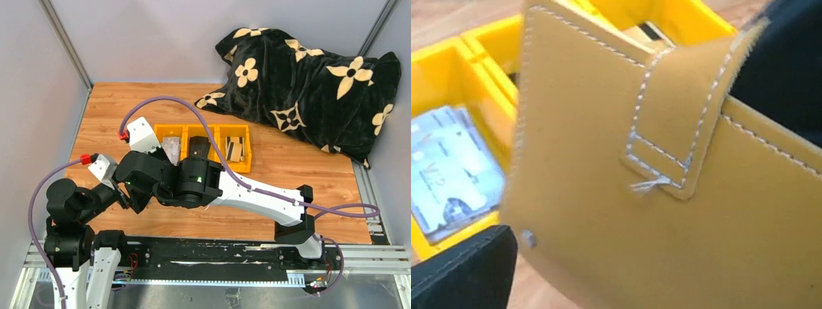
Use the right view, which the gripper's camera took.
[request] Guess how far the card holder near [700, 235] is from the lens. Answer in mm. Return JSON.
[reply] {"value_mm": 114}
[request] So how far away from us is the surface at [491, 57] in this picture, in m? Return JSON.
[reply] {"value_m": 0.498}
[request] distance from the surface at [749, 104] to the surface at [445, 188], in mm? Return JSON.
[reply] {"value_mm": 383}
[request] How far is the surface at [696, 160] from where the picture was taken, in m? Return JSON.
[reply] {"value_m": 0.107}
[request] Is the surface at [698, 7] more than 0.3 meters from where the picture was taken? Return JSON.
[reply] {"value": true}
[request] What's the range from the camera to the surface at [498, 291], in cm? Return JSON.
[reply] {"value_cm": 13.5}
